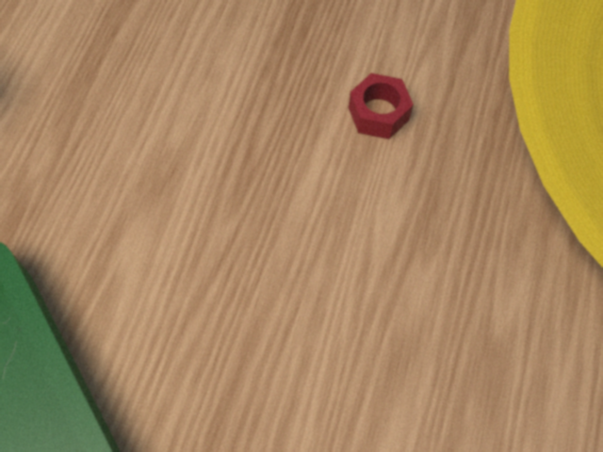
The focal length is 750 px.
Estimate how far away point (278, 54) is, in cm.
27.9
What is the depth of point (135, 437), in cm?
21.8
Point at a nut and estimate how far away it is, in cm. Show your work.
Position in the image: (385, 93)
Opposite edges: (349, 100), (411, 112)
Size in the image = sqrt((411 - 349)^2 + (112 - 100)^2) = 63 px
True size: about 2.2 cm
Distance from the camera = focal length * true size / size in the image = 750 * 2.2 / 63 = 26.2 cm
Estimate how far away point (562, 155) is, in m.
0.242
